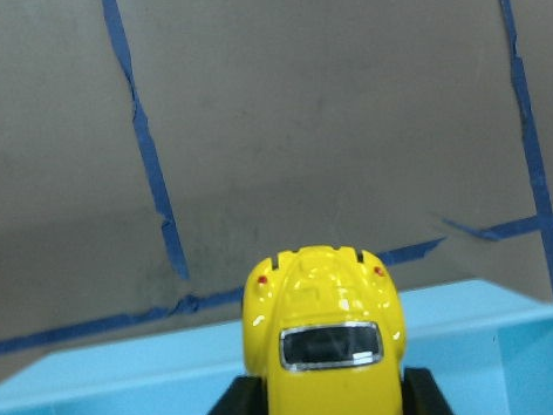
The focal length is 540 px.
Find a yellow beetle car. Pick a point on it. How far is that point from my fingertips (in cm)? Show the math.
Where the fingertips would meet: pixel (328, 404), depth ≈ 16.0 cm
Yellow beetle car: pixel (325, 338), depth ≈ 14.8 cm
Forward = object depth - fingertip depth = 14.8 - 16.0 = -1.2 cm
Right of the fingertips ≈ -0.2 cm
Down from the fingertips ≈ -2.2 cm
Distance = sqrt(forward^2 + right^2 + down^2) = sqrt((-1.2)^2 + (-0.2)^2 + (-2.2)^2) = 2.5 cm
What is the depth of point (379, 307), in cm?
15.7
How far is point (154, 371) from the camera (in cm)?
28.3
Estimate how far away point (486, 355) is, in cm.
35.4
